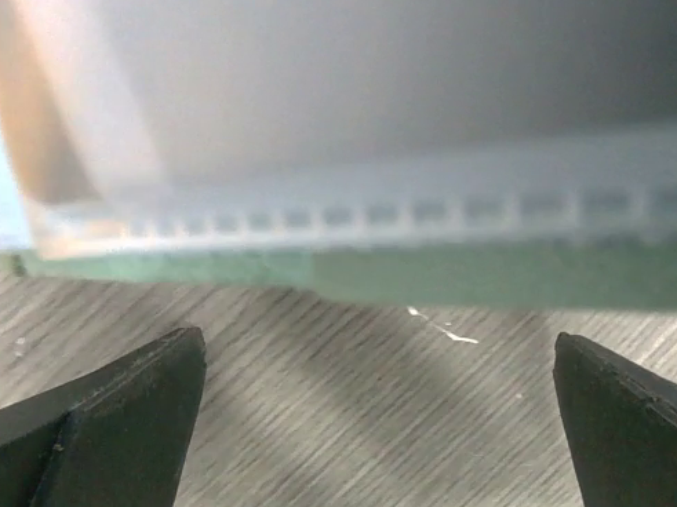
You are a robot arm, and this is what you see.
[INFO] the surface at (305, 460) depth from viewpoint: 15.5 cm
[INFO] the surface at (287, 427) distance from lens: 15.5 cm
[INFO] straight-line distance the surface at (287, 427) to the surface at (379, 452): 2.5 cm
[INFO] depth reading for the surface at (261, 462): 15.5 cm
[INFO] the surface at (275, 340) → the surface at (542, 485) length: 8.3 cm
[INFO] the surface at (29, 482) distance to camera: 8.1 cm
